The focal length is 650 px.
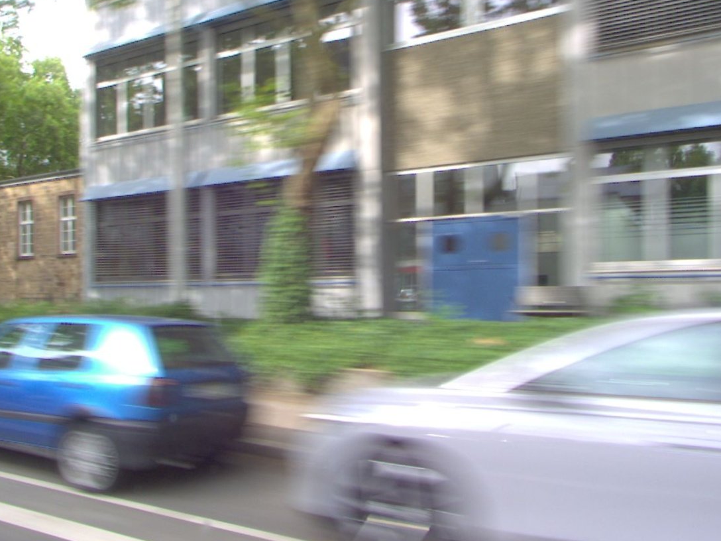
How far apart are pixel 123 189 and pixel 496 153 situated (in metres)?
9.58

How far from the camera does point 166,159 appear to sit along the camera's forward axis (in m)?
16.5

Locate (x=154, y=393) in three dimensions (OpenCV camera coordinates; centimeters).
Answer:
(-163, 94, 501)

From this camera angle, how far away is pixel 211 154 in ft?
52.1

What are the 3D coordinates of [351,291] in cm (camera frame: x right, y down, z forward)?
(-22, 43, 1403)

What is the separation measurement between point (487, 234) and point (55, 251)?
92.6 feet

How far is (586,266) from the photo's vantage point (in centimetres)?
1200

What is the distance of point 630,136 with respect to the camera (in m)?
11.3

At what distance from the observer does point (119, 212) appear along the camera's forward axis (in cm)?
1863

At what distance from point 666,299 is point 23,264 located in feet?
112

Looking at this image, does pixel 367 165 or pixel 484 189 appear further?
pixel 484 189

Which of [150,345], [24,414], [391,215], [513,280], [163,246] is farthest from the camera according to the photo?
[163,246]

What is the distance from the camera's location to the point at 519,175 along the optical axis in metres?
14.8

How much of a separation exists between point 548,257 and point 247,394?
23.5 m

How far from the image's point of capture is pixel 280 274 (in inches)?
413

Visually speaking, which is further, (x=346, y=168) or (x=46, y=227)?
(x=46, y=227)

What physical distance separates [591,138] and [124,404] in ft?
30.8

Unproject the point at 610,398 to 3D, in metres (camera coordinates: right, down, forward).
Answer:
(1.21, 0.60, 3.28)

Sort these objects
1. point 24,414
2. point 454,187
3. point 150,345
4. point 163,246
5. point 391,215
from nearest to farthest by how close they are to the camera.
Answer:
point 150,345 → point 24,414 → point 391,215 → point 454,187 → point 163,246

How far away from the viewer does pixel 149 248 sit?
55.4ft

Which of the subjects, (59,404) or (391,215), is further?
(391,215)

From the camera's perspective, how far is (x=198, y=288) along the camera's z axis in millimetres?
15953

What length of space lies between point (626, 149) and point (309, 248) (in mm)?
5891
